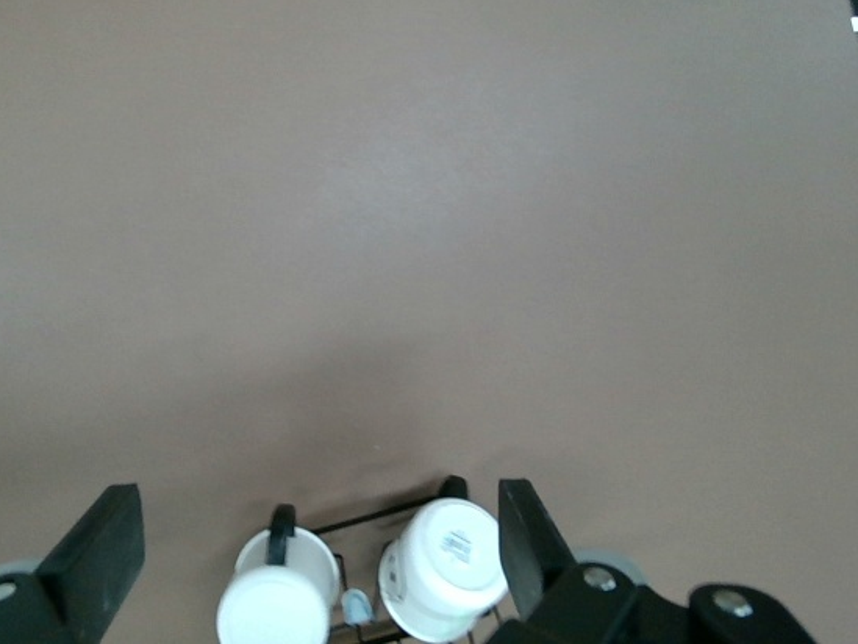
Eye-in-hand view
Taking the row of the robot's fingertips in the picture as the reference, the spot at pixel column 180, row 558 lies below it.
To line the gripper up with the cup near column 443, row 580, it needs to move 76 mm to the right.
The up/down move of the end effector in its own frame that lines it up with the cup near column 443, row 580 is 211 mm down.
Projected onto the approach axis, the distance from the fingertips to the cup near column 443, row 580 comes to 274 mm.
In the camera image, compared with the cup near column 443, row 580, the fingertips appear higher.
